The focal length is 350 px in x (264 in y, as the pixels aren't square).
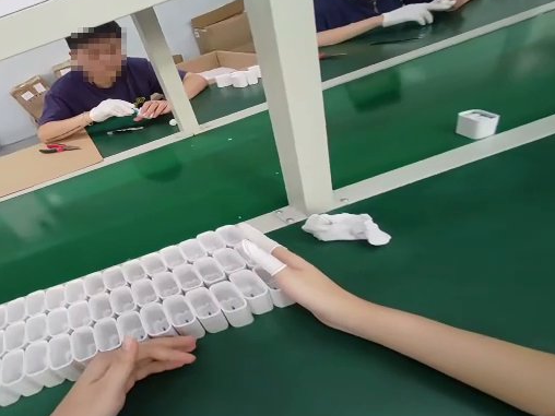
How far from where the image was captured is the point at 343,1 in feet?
4.57

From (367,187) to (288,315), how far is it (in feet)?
0.93

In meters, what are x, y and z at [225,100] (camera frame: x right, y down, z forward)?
(-0.155, -0.497, 1.237)

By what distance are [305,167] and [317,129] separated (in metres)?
0.07

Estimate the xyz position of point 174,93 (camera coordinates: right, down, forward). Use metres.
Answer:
(-0.206, -0.339, 0.743)

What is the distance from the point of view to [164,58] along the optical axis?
2.167 feet

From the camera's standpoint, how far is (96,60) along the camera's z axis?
0.87 metres

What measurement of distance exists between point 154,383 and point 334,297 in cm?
20.6

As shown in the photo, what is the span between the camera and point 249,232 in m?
0.47

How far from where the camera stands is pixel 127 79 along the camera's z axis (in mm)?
1036

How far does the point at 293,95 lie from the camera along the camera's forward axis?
389 mm

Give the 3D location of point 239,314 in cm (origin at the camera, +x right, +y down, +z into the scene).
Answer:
(-4.2, 14.9, 41.2)

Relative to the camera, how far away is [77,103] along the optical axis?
970mm

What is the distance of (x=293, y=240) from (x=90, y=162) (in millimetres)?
569

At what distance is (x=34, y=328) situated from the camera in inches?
14.38

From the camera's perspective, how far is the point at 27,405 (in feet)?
1.14
